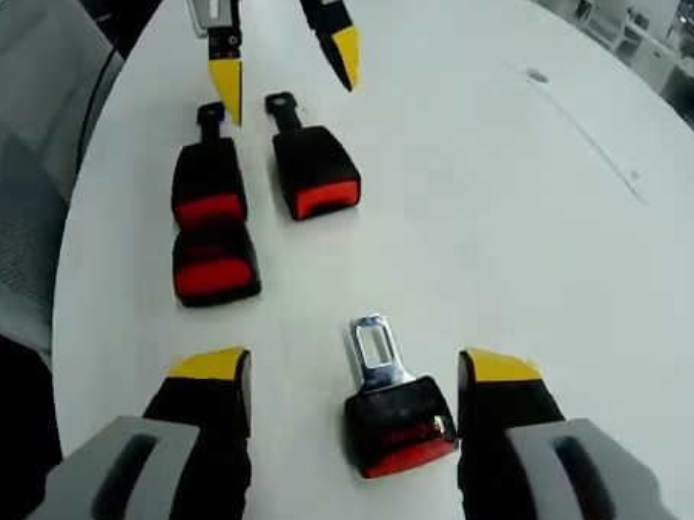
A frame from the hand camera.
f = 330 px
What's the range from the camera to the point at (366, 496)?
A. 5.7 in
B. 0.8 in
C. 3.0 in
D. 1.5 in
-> A.
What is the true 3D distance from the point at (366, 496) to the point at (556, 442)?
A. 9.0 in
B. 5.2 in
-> B.
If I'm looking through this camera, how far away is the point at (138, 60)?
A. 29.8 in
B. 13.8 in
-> B.
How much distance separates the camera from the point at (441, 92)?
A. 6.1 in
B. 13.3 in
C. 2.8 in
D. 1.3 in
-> B.
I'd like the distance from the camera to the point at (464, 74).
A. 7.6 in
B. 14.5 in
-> B.
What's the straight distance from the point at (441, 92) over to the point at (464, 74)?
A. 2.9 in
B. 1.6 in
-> A.
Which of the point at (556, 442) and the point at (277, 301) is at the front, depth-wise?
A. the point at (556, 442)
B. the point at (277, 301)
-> A.
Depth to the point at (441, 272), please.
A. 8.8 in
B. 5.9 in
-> A.
